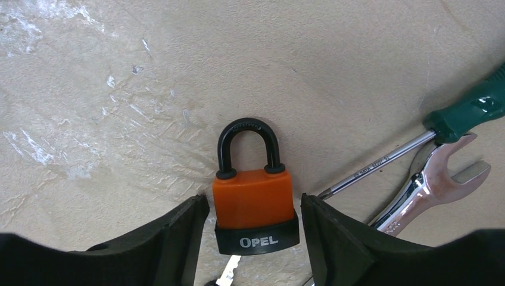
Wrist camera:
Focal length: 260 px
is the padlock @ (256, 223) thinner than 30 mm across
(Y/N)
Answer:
N
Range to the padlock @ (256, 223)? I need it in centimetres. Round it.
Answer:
14 cm
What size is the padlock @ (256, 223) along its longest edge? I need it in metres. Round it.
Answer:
0.07 m
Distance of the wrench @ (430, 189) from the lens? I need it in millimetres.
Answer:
154 mm
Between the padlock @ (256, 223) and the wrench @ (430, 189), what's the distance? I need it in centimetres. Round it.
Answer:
11 cm
